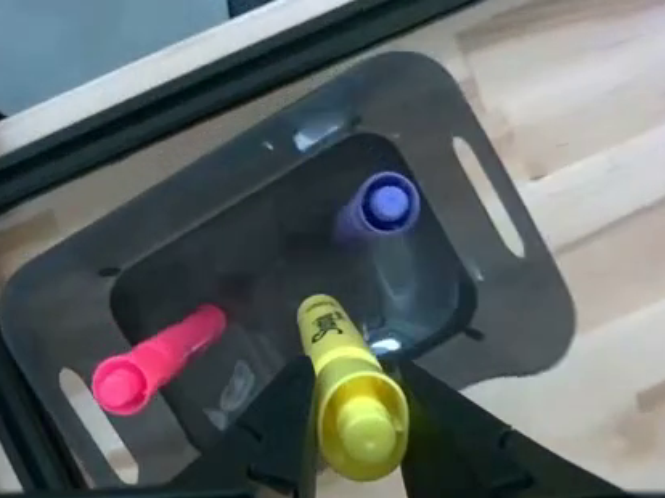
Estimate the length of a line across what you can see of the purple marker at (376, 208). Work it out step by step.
True size ~ 1.8 cm
Endpoints: (372, 177), (380, 236)
Size in the image = sqrt((380 - 372)**2 + (236 - 177)**2) = 60 px
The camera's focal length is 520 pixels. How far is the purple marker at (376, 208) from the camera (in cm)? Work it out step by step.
Depth = focal length * true size / size in the image = 520 * 1.8 / 60 = 15.6 cm
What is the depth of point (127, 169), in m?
0.27
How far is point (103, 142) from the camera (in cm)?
25.2
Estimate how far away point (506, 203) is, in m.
0.20
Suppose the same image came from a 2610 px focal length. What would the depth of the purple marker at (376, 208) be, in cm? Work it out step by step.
Depth = focal length * true size / size in the image = 2610 * 1.8 / 60 = 78.3 cm
